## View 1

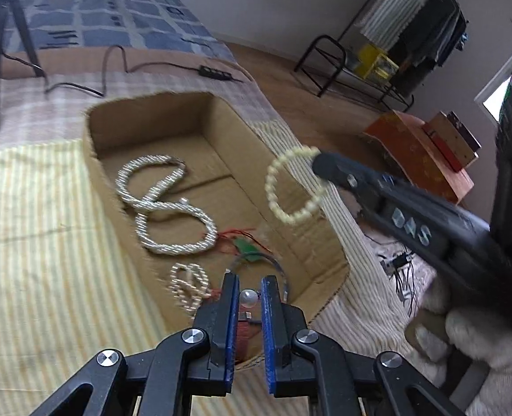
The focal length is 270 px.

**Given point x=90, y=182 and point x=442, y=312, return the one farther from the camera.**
point x=90, y=182

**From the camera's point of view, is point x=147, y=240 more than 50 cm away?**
no

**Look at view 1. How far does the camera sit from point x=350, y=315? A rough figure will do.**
about 31 cm

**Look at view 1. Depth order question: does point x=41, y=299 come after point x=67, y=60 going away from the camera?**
no

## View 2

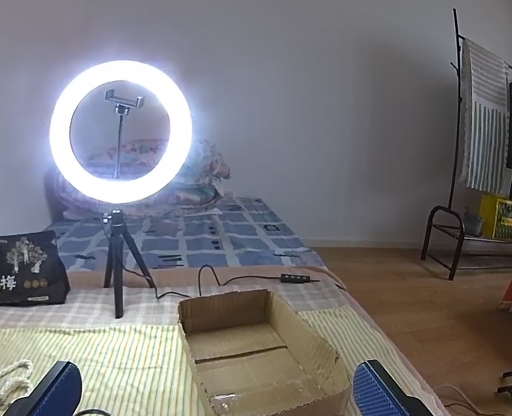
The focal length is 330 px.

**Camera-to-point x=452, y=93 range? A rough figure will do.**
about 192 cm

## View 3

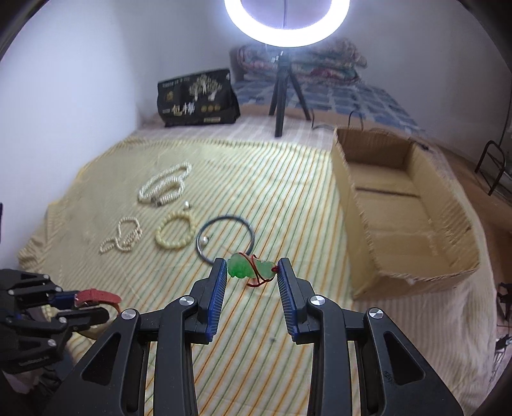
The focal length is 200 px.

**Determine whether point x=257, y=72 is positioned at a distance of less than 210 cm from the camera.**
yes

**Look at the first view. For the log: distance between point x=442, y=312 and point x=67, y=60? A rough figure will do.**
about 55 cm

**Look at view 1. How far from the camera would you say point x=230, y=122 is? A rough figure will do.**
about 31 cm

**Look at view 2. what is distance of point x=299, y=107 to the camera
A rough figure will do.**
about 179 cm

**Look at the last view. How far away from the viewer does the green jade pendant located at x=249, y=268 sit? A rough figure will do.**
about 12 cm

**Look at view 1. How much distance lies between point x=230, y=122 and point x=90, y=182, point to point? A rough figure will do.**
about 17 cm

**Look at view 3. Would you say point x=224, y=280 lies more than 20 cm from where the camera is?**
no

